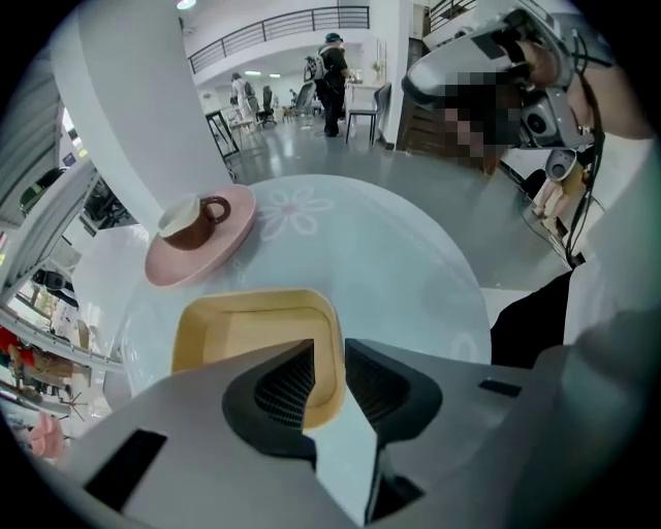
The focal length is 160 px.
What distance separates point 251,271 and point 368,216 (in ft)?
0.677

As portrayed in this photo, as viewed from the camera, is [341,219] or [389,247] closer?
[389,247]

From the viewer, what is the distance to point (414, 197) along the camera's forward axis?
1.191 meters

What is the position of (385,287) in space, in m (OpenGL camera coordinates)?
(0.071, -0.029, -0.188)

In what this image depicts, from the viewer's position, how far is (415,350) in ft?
0.480

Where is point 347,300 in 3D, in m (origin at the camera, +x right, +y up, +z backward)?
(0.022, -0.043, -0.184)

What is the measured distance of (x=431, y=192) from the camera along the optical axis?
4.033 feet

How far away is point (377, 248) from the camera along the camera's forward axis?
0.220 m

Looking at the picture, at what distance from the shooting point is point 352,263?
0.686 feet

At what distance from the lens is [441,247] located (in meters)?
0.215

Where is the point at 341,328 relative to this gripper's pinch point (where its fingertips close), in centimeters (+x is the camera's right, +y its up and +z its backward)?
(0.5, -1.7, -5.6)

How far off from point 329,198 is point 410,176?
1.564 meters

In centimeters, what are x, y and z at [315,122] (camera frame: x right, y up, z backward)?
(-29.2, 303.9, -265.5)

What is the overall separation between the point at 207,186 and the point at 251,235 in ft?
0.911

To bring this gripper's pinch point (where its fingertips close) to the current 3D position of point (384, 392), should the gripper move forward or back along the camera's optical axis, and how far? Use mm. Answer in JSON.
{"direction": "back", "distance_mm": 48}

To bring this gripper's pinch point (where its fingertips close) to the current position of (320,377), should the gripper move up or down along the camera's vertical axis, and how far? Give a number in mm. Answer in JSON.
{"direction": "down", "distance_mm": 59}

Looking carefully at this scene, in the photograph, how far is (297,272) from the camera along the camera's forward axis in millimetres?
208

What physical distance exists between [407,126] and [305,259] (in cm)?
217.5

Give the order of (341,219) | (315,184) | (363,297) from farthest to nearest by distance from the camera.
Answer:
(315,184)
(341,219)
(363,297)

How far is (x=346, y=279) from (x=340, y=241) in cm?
6.4

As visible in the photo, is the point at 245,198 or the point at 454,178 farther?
the point at 454,178

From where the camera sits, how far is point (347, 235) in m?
0.237

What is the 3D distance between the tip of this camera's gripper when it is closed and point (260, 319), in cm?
8.9

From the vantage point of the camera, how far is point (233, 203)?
0.290m

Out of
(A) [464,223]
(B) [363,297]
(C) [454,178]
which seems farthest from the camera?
(C) [454,178]

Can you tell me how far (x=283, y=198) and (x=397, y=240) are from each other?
0.761 feet

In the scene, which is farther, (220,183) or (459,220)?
(459,220)
